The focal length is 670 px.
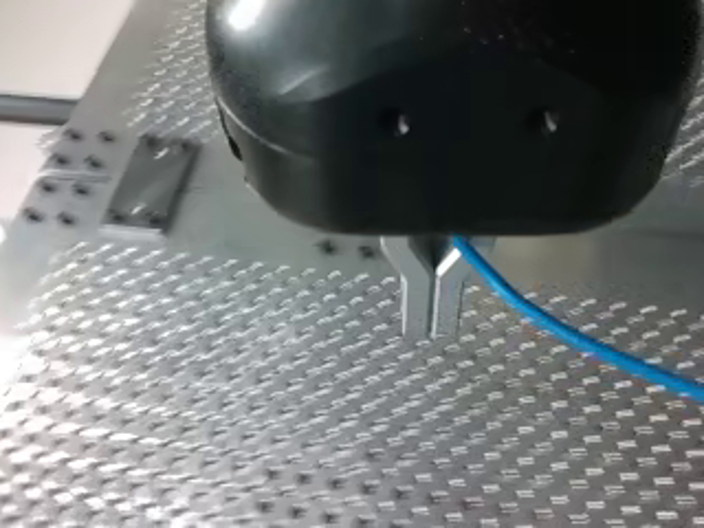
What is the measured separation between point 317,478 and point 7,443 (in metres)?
0.203

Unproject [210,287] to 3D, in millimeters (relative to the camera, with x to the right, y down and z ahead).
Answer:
(-104, 17, 494)

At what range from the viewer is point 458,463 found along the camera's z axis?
40.2 centimetres

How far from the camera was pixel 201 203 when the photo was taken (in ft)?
1.776

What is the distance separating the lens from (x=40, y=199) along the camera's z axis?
0.557m

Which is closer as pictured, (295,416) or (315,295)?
(295,416)

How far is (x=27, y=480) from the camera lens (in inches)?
16.63

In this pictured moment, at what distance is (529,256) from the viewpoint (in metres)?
0.484

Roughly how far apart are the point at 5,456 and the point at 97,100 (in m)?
0.329

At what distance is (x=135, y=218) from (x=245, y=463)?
223mm

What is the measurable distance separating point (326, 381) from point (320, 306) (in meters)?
0.058

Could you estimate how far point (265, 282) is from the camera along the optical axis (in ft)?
1.616

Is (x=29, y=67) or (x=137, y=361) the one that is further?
(x=29, y=67)

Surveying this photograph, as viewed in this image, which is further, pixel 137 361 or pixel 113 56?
pixel 113 56

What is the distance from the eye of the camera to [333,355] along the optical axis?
0.453 meters

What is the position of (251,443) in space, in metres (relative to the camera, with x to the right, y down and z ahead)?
(-0.063, 0.113, 0.422)

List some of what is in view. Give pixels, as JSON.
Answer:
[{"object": "blue cable", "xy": [612, 357]}]

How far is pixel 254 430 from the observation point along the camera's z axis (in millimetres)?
427
